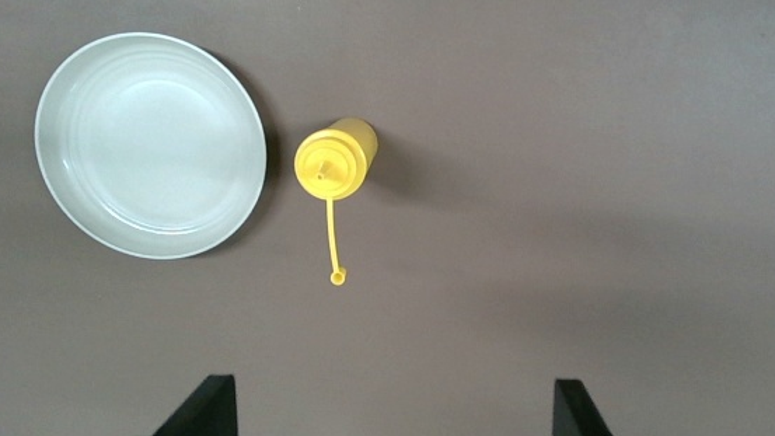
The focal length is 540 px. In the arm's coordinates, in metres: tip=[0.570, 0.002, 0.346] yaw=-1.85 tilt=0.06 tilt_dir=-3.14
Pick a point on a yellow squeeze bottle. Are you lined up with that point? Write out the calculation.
Yellow squeeze bottle: pixel (334, 159)
Going straight down, the gripper lands at: (413, 191)
Gap right in the picture ≈ -0.048 m
Gap up in the picture ≈ 0.049 m
Picture right, in the arm's axes = (cos(yaw), sin(yaw)) = (cos(-1.85), sin(-1.85)) = (-0.276, -0.961)
Picture up, in the arm's axes = (-sin(yaw), cos(yaw)) = (0.961, -0.276)
Move = gap right · picture right + gap up · picture up = -0.048 · (-0.276, -0.961) + 0.049 · (0.961, -0.276) = (0.060, 0.033) m
Goal = tip + move = (0.570, 0.002) + (0.060, 0.033) = (0.630, 0.035) m
Distance to move = √(0.060² + 0.033²) = 0.068 m
Lined up (within 0.02 m)? 0.068 ≥ 0.02, so no
